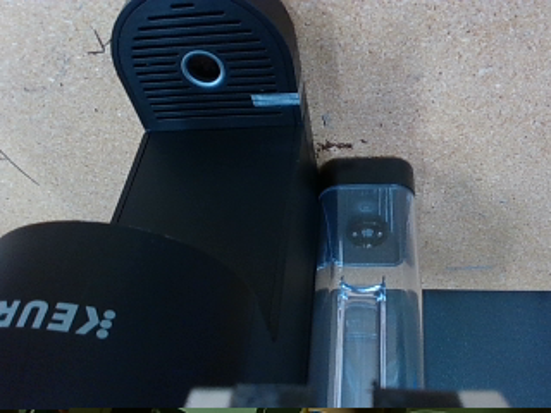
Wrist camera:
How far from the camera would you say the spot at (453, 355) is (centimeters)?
53.5 cm.
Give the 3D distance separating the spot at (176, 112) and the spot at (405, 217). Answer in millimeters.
187 mm.
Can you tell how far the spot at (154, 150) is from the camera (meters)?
0.376 m.
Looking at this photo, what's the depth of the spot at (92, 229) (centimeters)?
19.2 cm.
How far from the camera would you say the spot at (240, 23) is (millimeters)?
314 mm.
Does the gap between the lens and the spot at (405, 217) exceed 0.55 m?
No.
